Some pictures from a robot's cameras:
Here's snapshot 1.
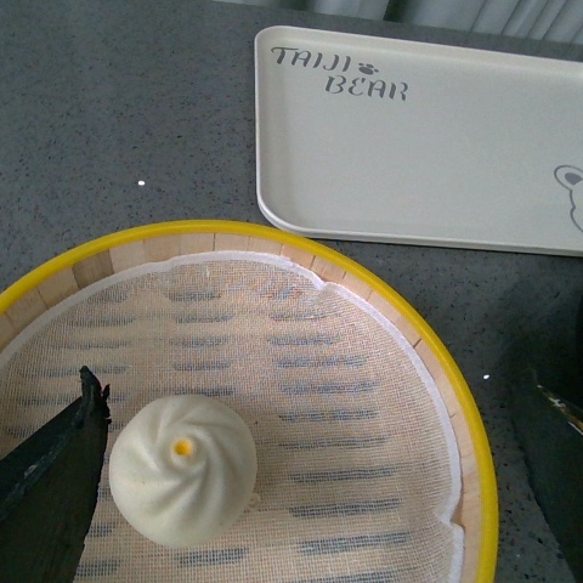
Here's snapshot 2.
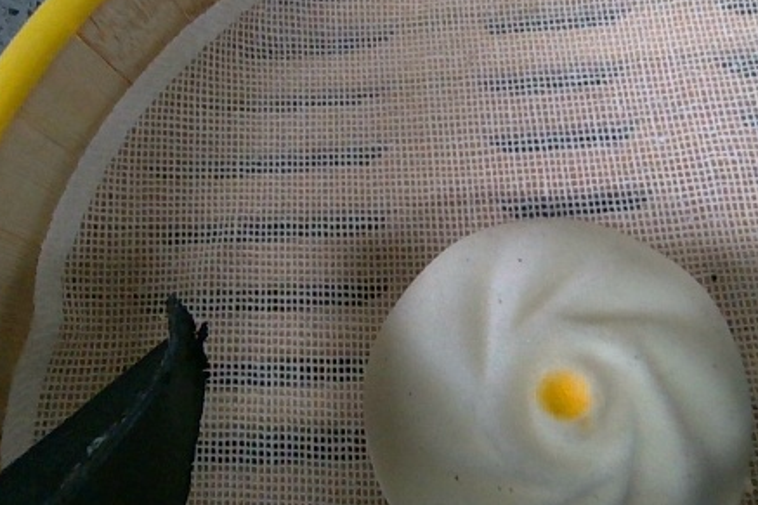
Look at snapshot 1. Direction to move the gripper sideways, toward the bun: left.
